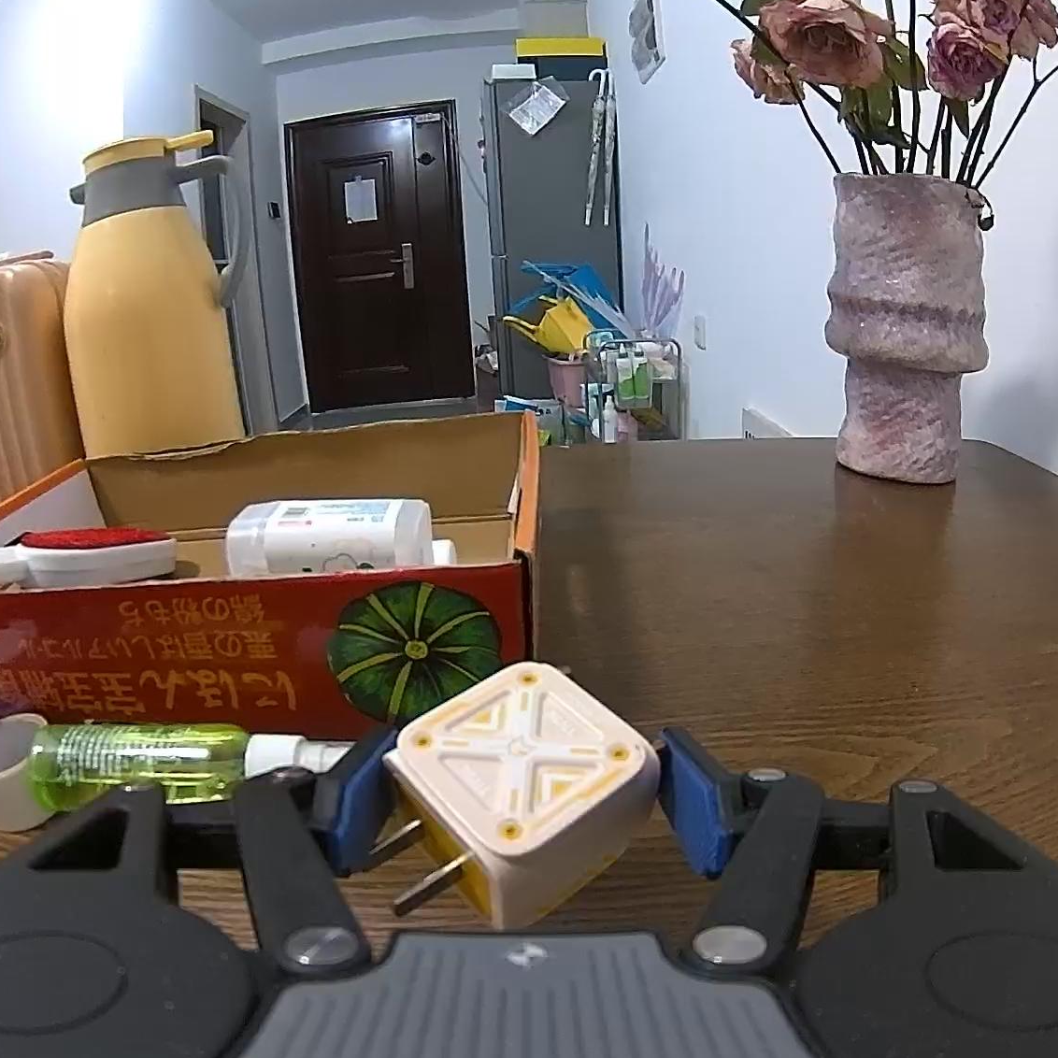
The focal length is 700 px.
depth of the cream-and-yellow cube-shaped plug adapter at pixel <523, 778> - 116 millimeters.
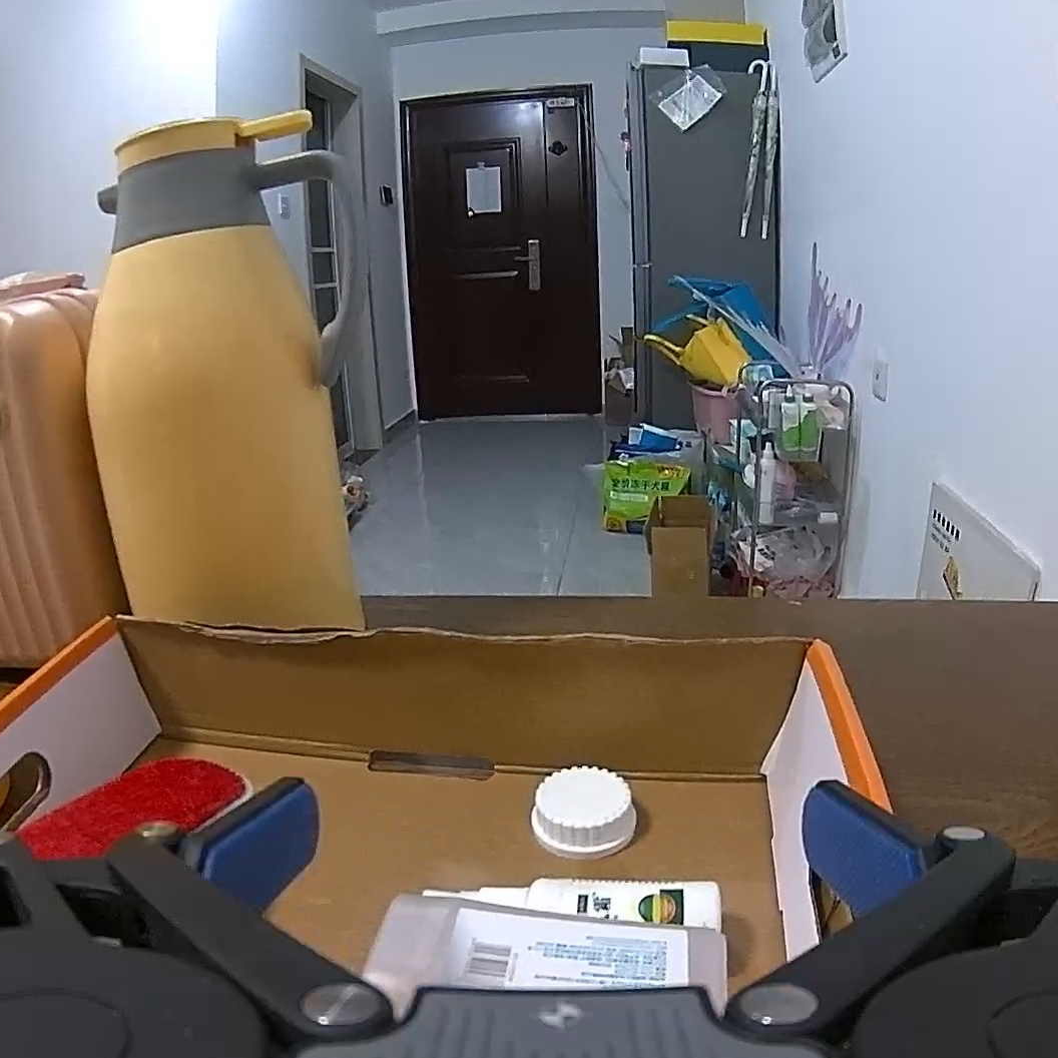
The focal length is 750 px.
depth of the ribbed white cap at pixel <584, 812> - 276 millimeters.
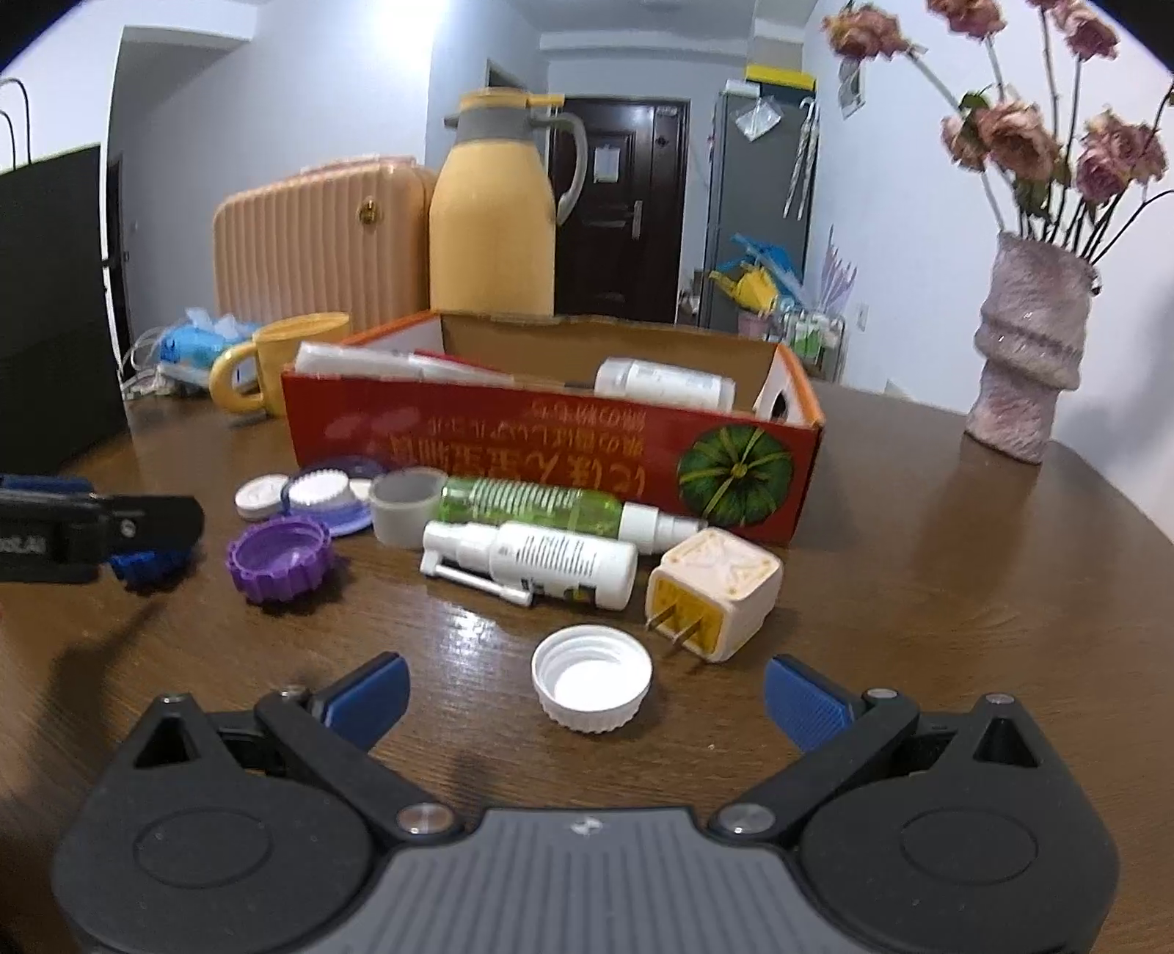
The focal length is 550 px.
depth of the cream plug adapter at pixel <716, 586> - 200 millimeters.
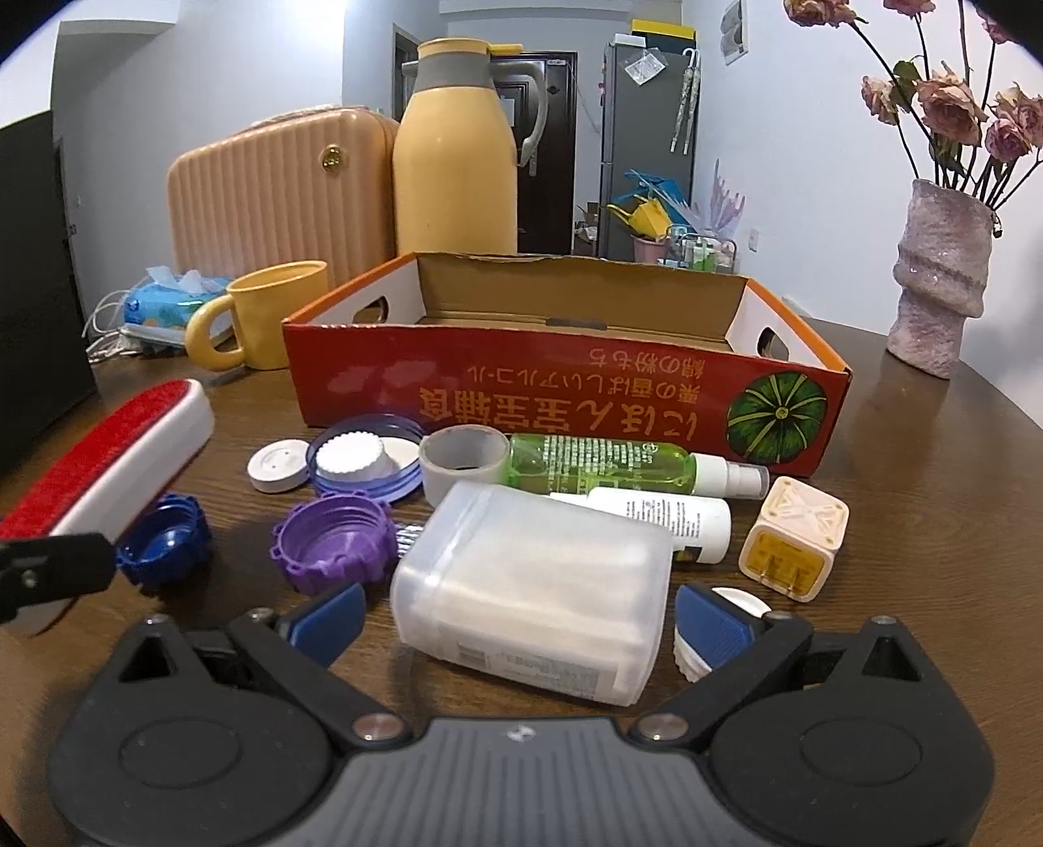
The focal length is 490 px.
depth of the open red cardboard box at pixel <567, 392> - 248 millimeters.
